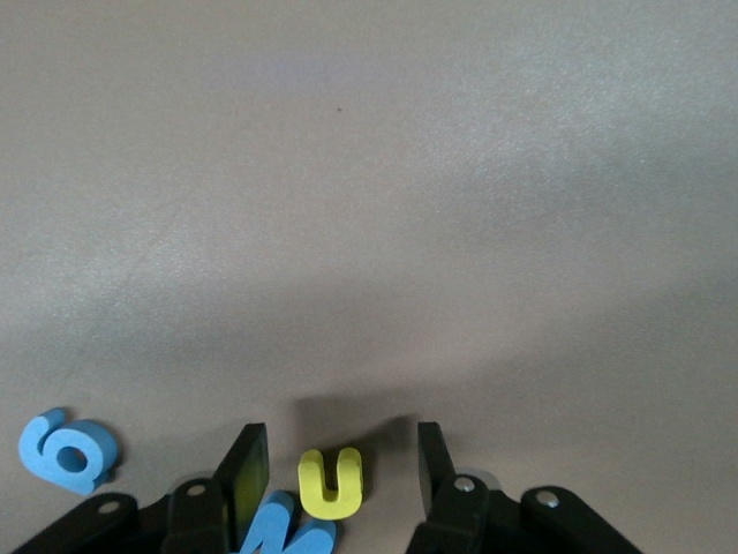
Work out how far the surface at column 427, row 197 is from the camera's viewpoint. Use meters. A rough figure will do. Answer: It's roughly 0.16 meters from the lens.
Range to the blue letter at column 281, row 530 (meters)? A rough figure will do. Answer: Approximately 0.17 meters.
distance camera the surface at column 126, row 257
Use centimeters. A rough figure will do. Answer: Roughly 17 centimeters from the viewpoint.
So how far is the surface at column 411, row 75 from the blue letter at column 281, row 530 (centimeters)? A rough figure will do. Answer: approx 17 centimeters
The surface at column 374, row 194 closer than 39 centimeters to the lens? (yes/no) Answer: Yes.
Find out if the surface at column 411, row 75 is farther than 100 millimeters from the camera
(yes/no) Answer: Yes.
